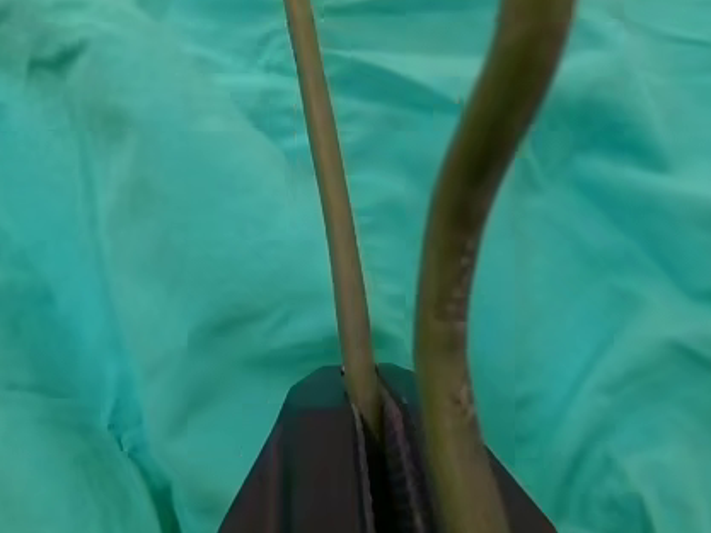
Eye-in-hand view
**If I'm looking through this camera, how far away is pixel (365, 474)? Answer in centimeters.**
6.7 cm.

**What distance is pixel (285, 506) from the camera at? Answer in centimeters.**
6.4 cm.

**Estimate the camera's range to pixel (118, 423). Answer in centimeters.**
13.1 cm.

